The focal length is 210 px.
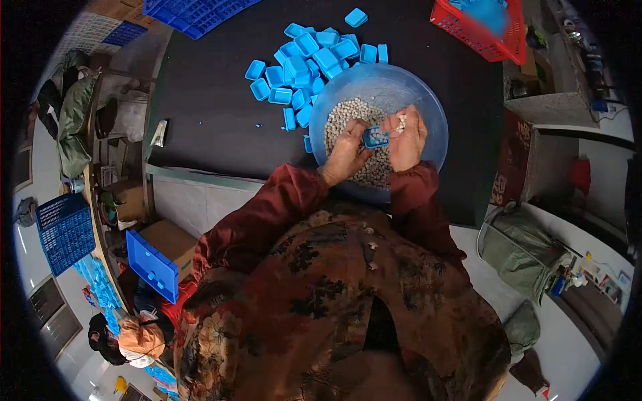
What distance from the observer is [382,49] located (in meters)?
0.386

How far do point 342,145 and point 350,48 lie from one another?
0.885ft

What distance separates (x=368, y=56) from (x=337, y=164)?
0.319 meters

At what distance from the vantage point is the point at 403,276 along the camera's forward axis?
20.3 centimetres

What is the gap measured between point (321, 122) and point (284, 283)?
13.87 inches

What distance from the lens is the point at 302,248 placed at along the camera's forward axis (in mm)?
212

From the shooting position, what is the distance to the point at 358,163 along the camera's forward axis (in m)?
0.354

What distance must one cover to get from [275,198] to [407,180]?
21.0 cm

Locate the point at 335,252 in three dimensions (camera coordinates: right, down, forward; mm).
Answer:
(7, 48, 211)

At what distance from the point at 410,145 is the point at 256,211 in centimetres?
26.1

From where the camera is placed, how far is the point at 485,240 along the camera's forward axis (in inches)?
48.39

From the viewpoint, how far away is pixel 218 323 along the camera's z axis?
0.116m

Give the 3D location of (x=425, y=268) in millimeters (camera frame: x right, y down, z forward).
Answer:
(114, 73, 213)

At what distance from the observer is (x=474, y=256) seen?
1.282m

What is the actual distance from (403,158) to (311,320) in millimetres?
268

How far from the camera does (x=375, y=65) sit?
0.371m

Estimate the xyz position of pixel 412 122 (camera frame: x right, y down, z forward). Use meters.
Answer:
(0.132, -0.132, 0.287)

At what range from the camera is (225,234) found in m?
0.264
